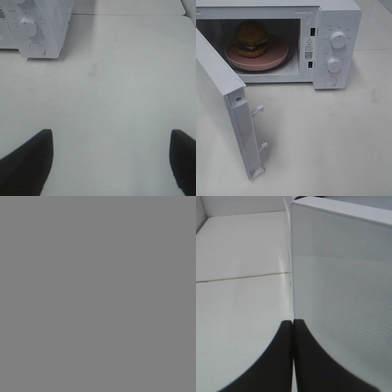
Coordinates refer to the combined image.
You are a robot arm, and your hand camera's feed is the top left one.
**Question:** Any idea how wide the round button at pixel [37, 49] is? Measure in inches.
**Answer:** 1.4 inches

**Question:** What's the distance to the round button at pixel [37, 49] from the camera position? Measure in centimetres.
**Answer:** 49.4 centimetres

